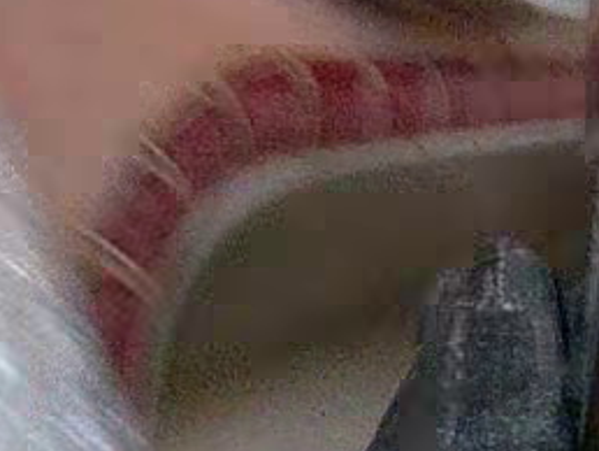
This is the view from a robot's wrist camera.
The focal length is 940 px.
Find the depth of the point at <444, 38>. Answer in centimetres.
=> Approximately 21.8 cm.
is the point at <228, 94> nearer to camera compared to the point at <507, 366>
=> No.
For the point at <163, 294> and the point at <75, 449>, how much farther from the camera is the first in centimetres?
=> Approximately 5.5 cm.
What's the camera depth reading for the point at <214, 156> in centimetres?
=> Approximately 17.0 cm.
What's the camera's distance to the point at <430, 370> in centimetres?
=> Approximately 7.0 cm.
